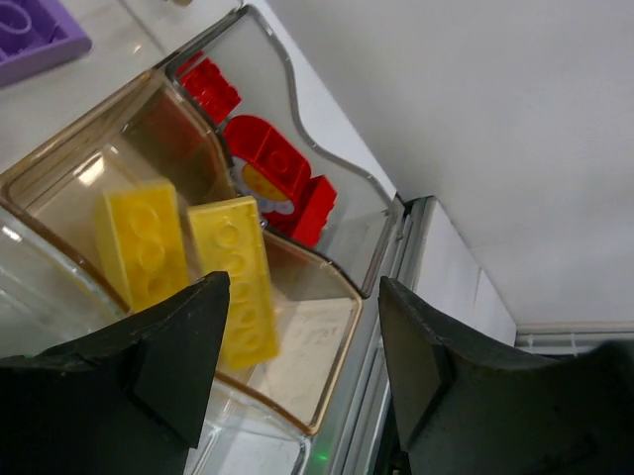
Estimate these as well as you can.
If the gripper moves 300 mm in the direction it points, is it still short of the box @ (294, 99), or not? -> No
How far would my fingertips travel in a straight line to get to the red bricks @ (270, 158)? A rough figure will do. Use a full sentence. -> The distance from the fingertips to the red bricks @ (270, 158) is 99 mm.
Does the ray from the fingers go within 20 mm of the box @ (294, 99)? -> Yes
